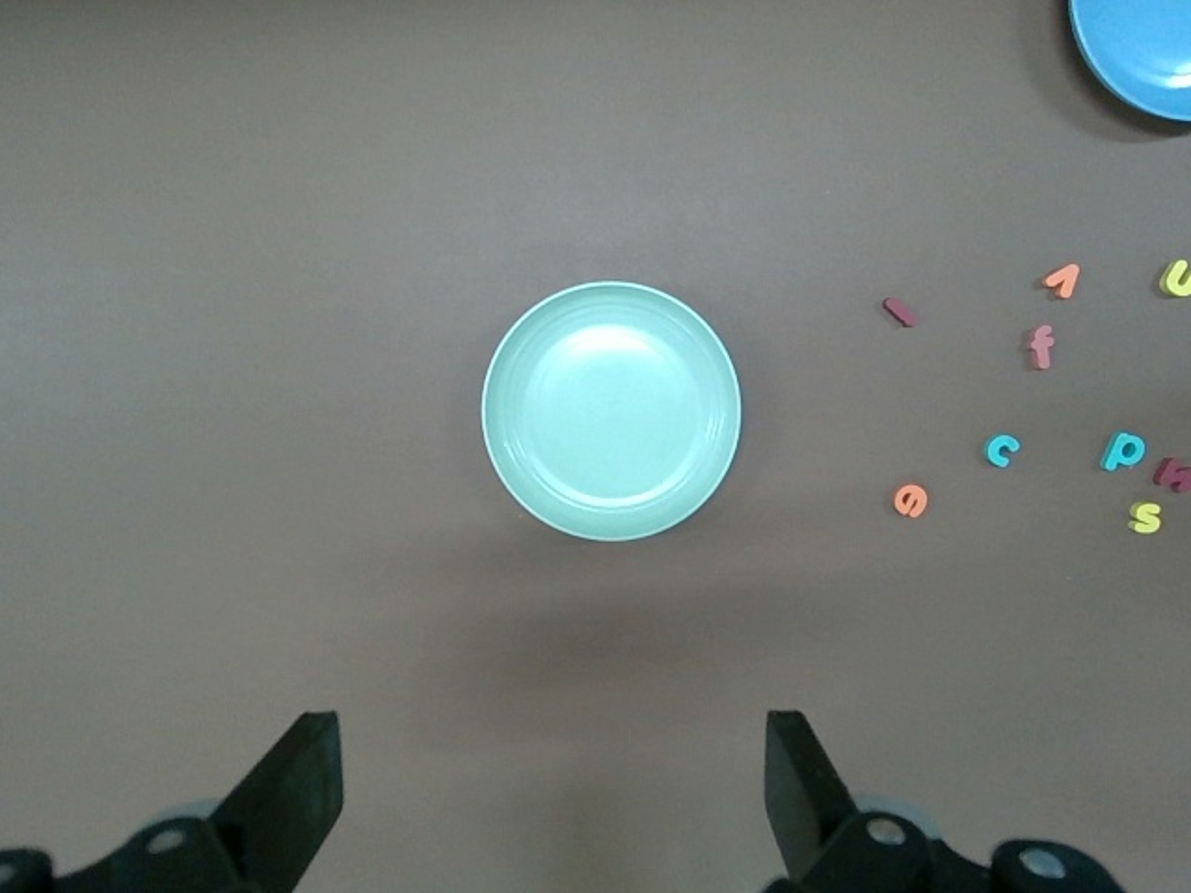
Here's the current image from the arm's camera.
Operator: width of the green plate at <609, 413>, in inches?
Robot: approximately 7.7 in
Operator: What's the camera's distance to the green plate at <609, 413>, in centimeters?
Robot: approximately 56.7 cm
